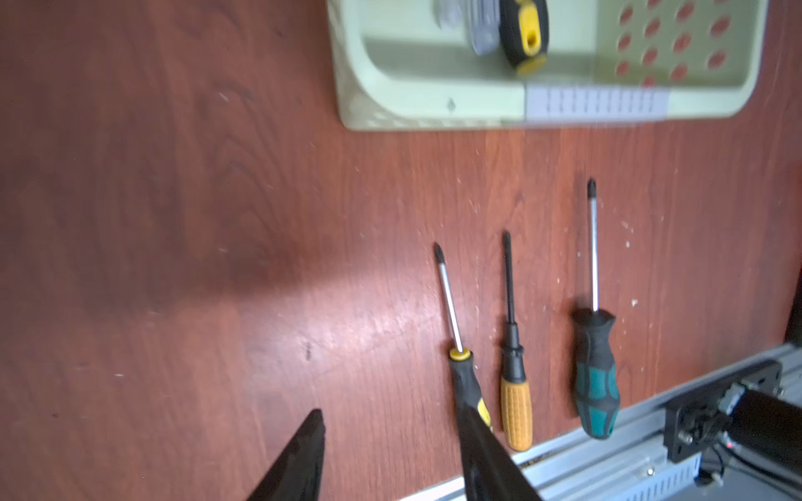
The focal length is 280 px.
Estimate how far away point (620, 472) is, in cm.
29.3
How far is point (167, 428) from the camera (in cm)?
16.0
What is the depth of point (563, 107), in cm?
10.8
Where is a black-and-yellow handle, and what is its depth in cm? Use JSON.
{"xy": [527, 25], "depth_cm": 16.4}
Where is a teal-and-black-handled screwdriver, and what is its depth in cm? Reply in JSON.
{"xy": [597, 397], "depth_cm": 22.9}
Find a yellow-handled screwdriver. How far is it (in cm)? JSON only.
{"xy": [516, 399], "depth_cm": 21.4}
